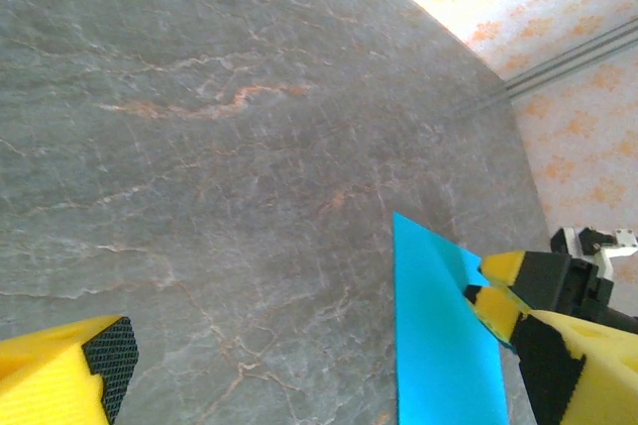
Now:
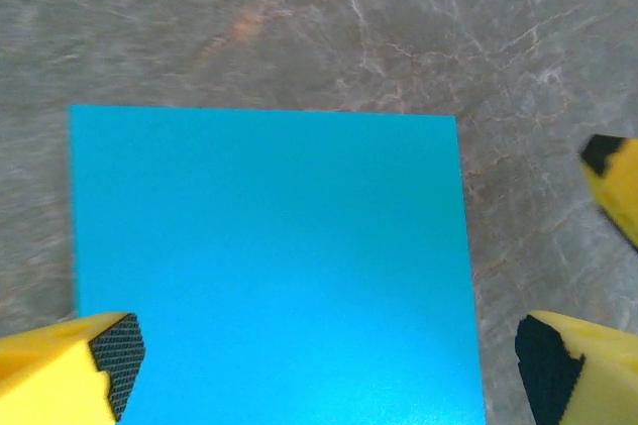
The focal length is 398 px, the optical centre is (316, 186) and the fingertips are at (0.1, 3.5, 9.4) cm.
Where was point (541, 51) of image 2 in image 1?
[457, 232]
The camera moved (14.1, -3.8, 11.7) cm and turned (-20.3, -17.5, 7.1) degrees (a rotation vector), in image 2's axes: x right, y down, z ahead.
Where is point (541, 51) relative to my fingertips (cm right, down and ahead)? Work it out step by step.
Same point in image 1: (457, 232)
Lens distortion: small
Corrected for the turn = (457, 232) rotated by (20.3, 17.5, -7.1) degrees = (621, 52)
Parallax in x = 621 - 541 = 80 px
Pixels from centre = 621 - 316 = 305 px
Depth = (focal length · move right - pixels from centre · move ahead) / parallax = (398 · 14.1 - 305 · 11.7) / 80 = (5611.8 - 3568.5) / 80 = 2043.3 / 80 = 25.5 cm
Right of the camera ≈ 14.6 cm
Down from the camera ≈ -8.7 cm
Offset = (right, down, depth) - fingertips = (14.6, -8.7, 25.5) - (0.1, 3.5, 9.4) = (14.5, -12.2, 16.1) cm
Would the fingertips close on that exact spot? no
